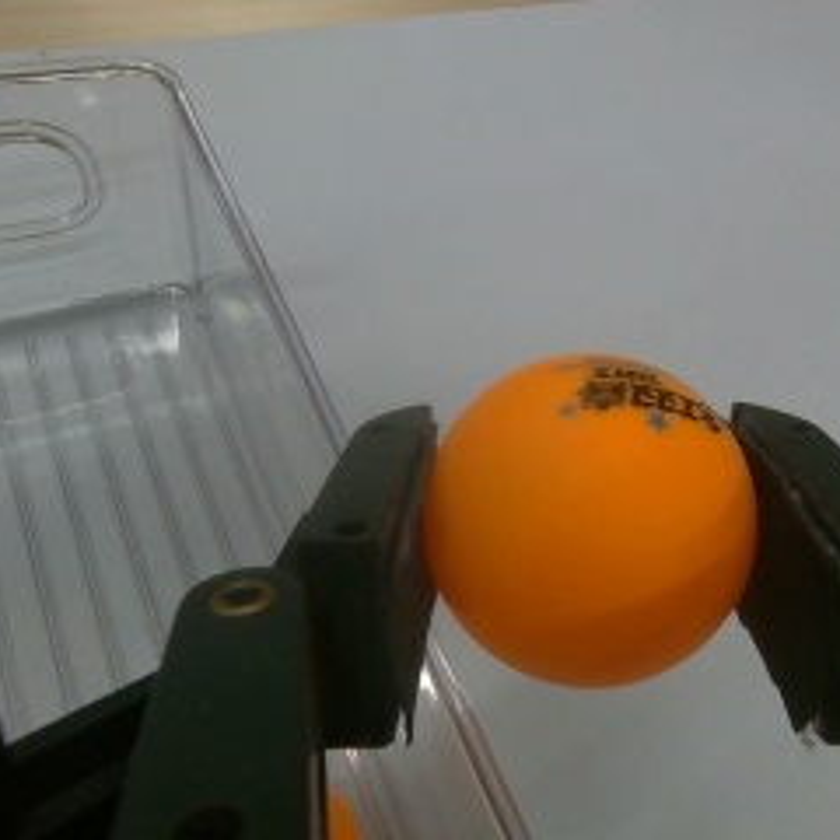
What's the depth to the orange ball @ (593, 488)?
Approximately 6.8 centimeters.

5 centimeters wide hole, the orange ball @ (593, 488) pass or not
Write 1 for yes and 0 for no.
1

